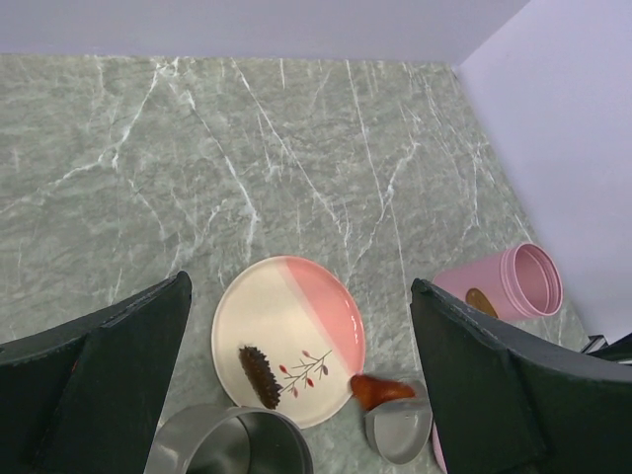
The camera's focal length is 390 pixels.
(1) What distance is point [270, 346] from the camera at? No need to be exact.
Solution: Point [270, 346] has a depth from the camera of 468 millimeters.
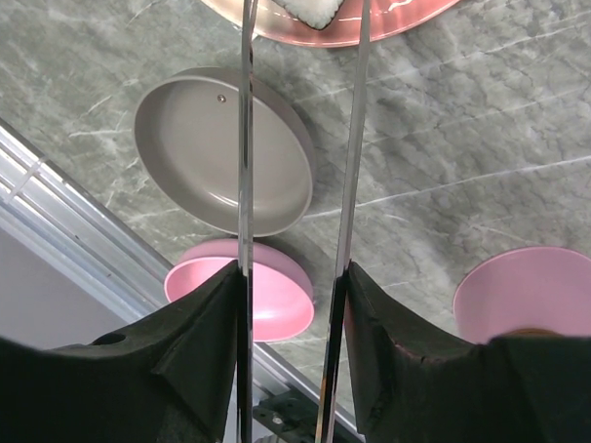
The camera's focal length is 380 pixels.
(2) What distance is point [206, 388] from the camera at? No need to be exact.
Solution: Point [206, 388] has a depth from the camera of 82 millimeters.
